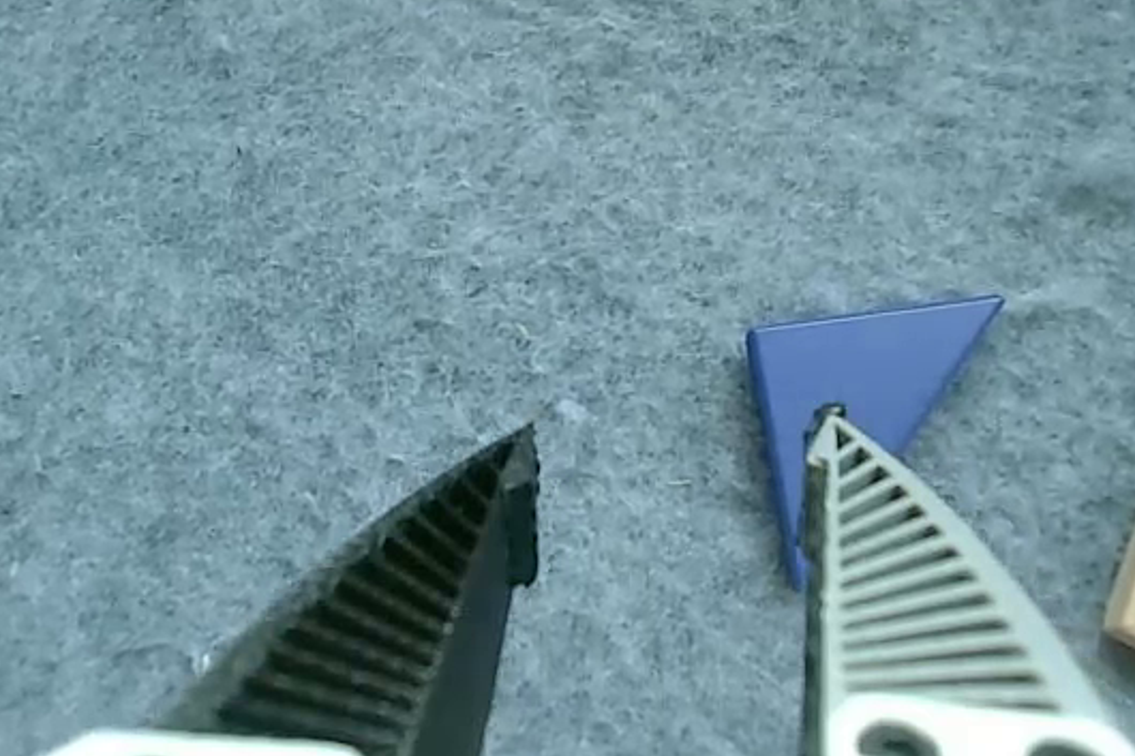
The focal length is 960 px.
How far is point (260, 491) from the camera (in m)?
0.185
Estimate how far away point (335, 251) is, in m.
0.200
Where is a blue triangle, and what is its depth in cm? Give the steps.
Pixel: (859, 367)
Edges: (748, 333), (902, 446)
Span in pixels = sqrt((902 - 748)^2 + (446 - 333)^2) = 191 px
Physical span ≈ 3.3 cm
Distance from the camera = focal length * physical span / span in pixels = 960 * 3.3 / 191 = 16.6 cm
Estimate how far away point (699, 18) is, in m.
0.210
